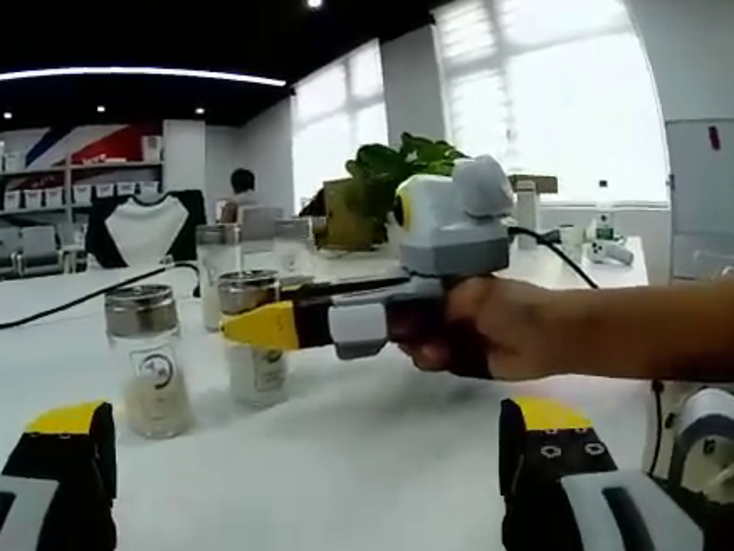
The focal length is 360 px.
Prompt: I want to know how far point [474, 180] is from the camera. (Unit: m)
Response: roughly 0.193 meters

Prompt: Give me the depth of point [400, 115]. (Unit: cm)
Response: roughly 290.2 centimeters

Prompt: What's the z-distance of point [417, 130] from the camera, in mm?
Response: roughly 2802 millimeters

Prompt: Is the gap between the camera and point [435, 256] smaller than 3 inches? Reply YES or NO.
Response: NO

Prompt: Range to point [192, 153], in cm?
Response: roughly 454.8 centimeters

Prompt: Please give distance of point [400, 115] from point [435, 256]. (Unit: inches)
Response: roughly 120.4 inches

